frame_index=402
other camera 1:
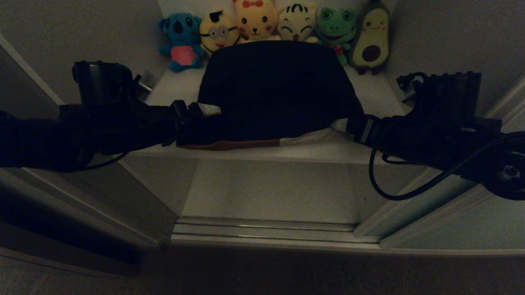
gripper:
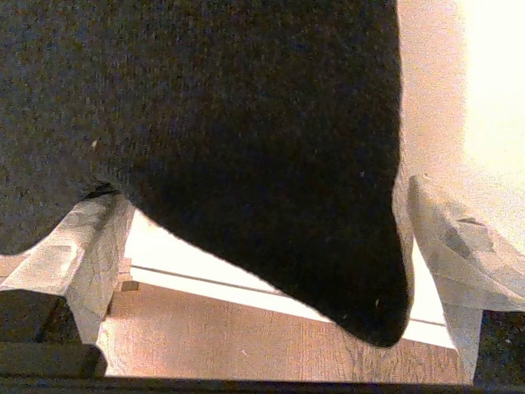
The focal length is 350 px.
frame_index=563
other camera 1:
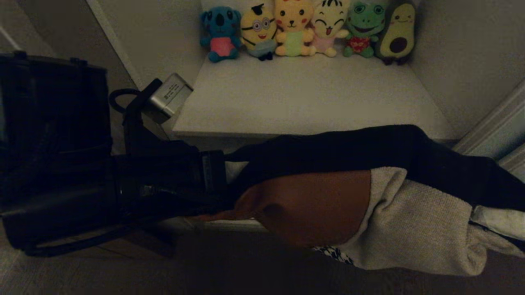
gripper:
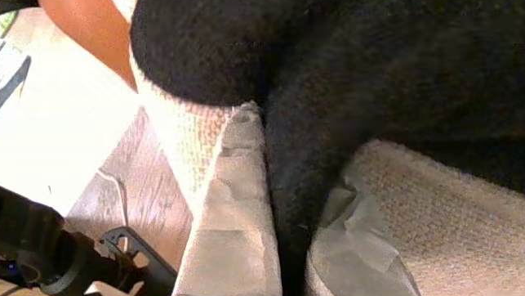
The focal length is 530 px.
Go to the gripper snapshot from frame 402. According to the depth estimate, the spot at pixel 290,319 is 68.8 cm from the camera.
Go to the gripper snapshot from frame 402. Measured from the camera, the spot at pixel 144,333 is 83.2 cm away.
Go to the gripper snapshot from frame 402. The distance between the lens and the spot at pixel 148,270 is 80.5 cm.
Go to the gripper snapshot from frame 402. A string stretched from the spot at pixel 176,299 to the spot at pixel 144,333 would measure 12.3 cm.
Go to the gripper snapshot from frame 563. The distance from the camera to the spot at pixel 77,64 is 199.9 cm.
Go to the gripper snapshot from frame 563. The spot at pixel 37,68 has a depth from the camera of 224.9 cm.
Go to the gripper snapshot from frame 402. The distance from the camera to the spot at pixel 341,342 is 64.5 cm.
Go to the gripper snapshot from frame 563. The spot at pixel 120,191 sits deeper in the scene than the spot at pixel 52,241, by 99.0 cm.
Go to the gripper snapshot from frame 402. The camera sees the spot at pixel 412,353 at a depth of 59.2 cm.
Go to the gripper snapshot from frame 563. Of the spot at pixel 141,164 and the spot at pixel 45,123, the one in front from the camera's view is the spot at pixel 141,164.
